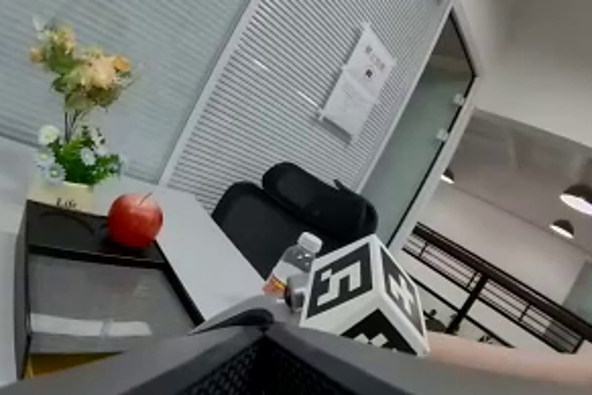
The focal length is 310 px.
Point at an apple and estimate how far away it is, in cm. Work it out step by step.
Position in the image: (137, 218)
Edge pixels: (106, 221), (161, 221)
Span in the image = 161 − 106 = 55 px
Physical span ≈ 7.9 cm
Depth = focal length × physical span ÷ span in the image = 310 × 7.9 ÷ 55 = 44.5 cm
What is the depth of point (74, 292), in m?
0.303
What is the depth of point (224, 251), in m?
0.778
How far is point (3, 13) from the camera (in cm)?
60.8
